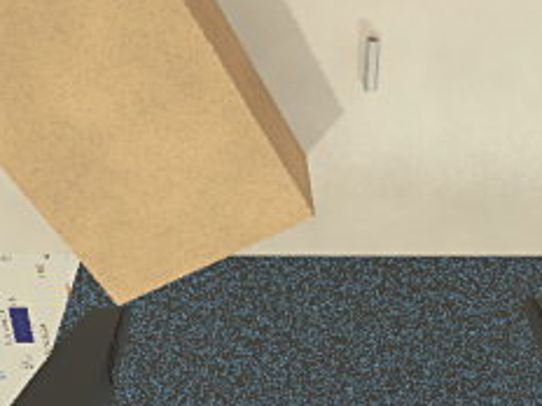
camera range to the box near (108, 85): 15.9 in.
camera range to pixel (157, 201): 17.5 in.
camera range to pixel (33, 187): 17.2 in.
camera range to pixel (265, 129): 16.9 in.
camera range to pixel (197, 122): 16.4 in.
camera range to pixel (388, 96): 19.6 in.
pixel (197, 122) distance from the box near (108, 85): 2.1 in.
